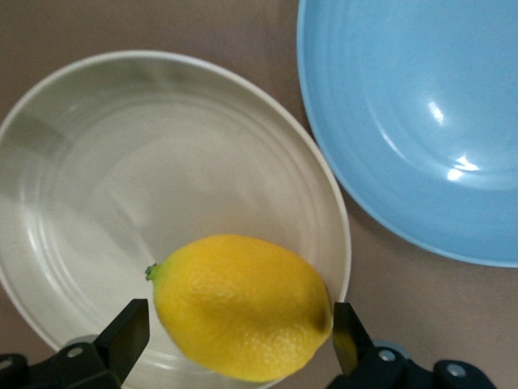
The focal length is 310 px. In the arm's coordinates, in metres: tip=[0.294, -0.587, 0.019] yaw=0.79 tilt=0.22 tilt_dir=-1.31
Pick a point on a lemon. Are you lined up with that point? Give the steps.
Lemon: at (244, 306)
Where the gripper would land: (241, 316)
Offset right in the image ≈ 0.007 m
Offset up in the image ≈ 0.025 m
Image right, in the arm's axes = (cos(yaw), sin(yaw)) = (cos(0.79), sin(0.79)) = (0.704, 0.710)
Image up, in the arm's axes = (-sin(yaw), cos(yaw)) = (-0.710, 0.704)
Move = offset right * image right + offset up * image up = 0.007 * (0.704, 0.710) + 0.025 * (-0.710, 0.704) = (-0.013, 0.023) m
New position = tip + move = (0.294, -0.587) + (-0.013, 0.023) = (0.281, -0.564) m
Length of the move = sqrt((-0.013)^2 + 0.023^2) = 0.026 m
Lined up (within 0.02 m)? 0.026 >= 0.02, so no
